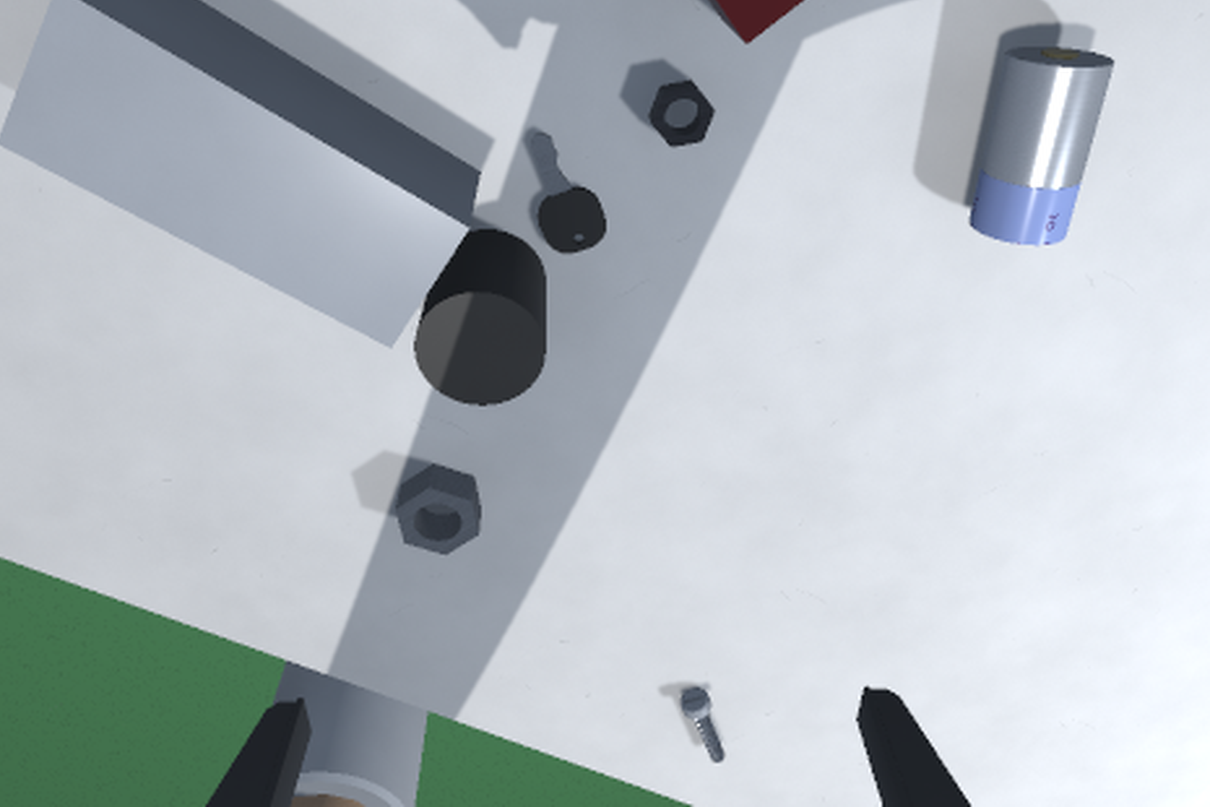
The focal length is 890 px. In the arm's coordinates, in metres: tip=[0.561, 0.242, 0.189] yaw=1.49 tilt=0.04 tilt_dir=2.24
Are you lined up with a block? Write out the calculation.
Block: at (238, 149)
Going straight down, the gripper lands at: (564, 188)
Gap right in the image: about -0.094 m
Gap up in the image: about 0.032 m
Image right, in the arm's axes = (cos(yaw), sin(yaw)) = (cos(1.49), sin(1.49)) = (0.081, 0.997)
Image up, in the arm's axes = (-sin(yaw), cos(yaw)) = (-0.997, 0.081)
Move = gap right * image right + gap up * image up = -0.094 * (0.081, 0.997) + 0.032 * (-0.997, 0.081) = (-0.040, -0.091) m
New position = tip + move = (0.561, 0.242) + (-0.040, -0.091) = (0.521, 0.151) m
Distance to move = sqrt((-0.040)^2 + (-0.091)^2) = 0.099 m
Lined up (within 0.02 m)? 0.099 >= 0.02, so no
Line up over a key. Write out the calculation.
Key: at (565, 204)
Going straight down, the gripper lands at: (564, 188)
Gap right in the image: about 0.000 m
Gap up in the image: about -0.006 m
Image right, in the arm's axes = (cos(yaw), sin(yaw)) = (cos(1.49), sin(1.49)) = (0.081, 0.997)
Image up, in the arm's axes = (-sin(yaw), cos(yaw)) = (-0.997, 0.081)
Move = gap right * image right + gap up * image up = 0.000 * (0.081, 0.997) + (-0.006) * (-0.997, 0.081) = (0.006, 0.000) m
New position = tip + move = (0.561, 0.242) + (0.006, 0.000) = (0.567, 0.242) m
Distance to move = sqrt(0.006^2 + 0.000^2) = 0.006 m
Already lined up (within 0.02 m)? 0.006 < 0.02, so yes
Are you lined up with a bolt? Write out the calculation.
Bolt: at (698, 706)
Going straight down, the gripper lands at: (564, 188)
Gap right in the image: about 0.062 m
Gap up in the image: about -0.270 m
Image right, in the arm's axes = (cos(yaw), sin(yaw)) = (cos(1.49), sin(1.49)) = (0.081, 0.997)
Image up, in the arm's axes = (-sin(yaw), cos(yaw)) = (-0.997, 0.081)
Move = gap right * image right + gap up * image up = 0.062 * (0.081, 0.997) + (-0.270) * (-0.997, 0.081) = (0.274, 0.040) m
New position = tip + move = (0.561, 0.242) + (0.274, 0.040) = (0.835, 0.282) m
Distance to move = sqrt(0.274^2 + 0.040^2) = 0.277 m
Lined up (within 0.02 m)? 0.277 >= 0.02, so no
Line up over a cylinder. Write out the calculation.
Cylinder: at (485, 321)
Going straight down, the gripper lands at: (564, 188)
Gap right in the image: about -0.027 m
Gap up in the image: about -0.026 m
Image right, in the arm's axes = (cos(yaw), sin(yaw)) = (cos(1.49), sin(1.49)) = (0.081, 0.997)
Image up, in the arm's axes = (-sin(yaw), cos(yaw)) = (-0.997, 0.081)
Move = gap right * image right + gap up * image up = -0.027 * (0.081, 0.997) + (-0.026) * (-0.997, 0.081) = (0.024, -0.029) m
New position = tip + move = (0.561, 0.242) + (0.024, -0.029) = (0.585, 0.213) m
Distance to move = sqrt(0.024^2 + (-0.029)^2) = 0.038 m
Already lined up (within 0.02 m)? 0.038 >= 0.02, so no
